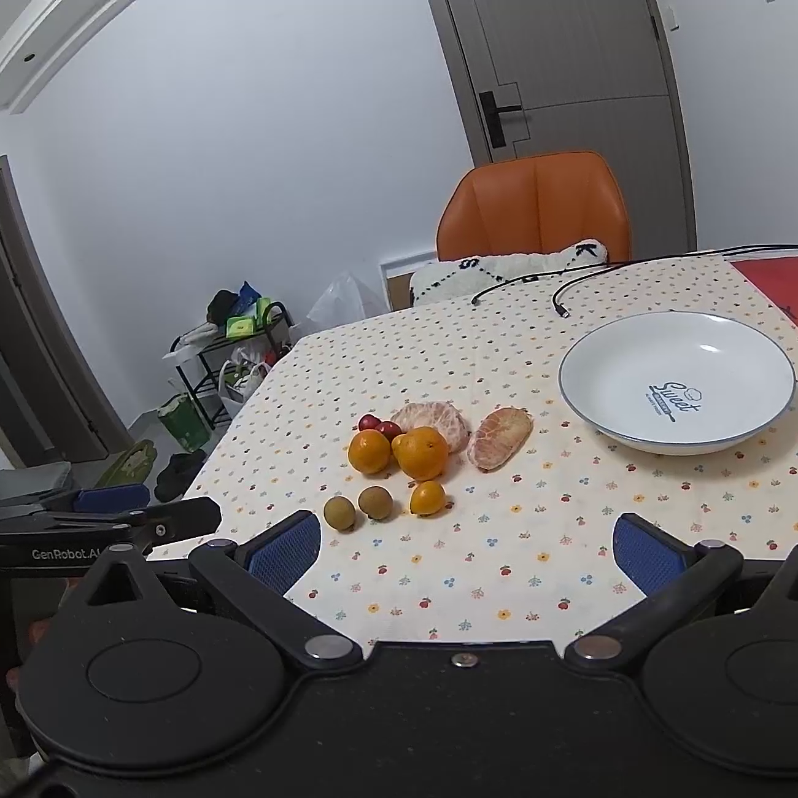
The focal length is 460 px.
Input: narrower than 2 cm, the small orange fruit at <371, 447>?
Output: nope
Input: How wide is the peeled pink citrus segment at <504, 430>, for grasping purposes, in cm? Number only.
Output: 3.7
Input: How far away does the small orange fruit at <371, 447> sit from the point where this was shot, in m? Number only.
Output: 0.383
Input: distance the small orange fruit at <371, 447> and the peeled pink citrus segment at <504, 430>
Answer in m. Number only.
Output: 0.113
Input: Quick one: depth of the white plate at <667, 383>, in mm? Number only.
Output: 387
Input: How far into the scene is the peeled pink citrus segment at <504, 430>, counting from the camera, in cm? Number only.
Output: 38.0
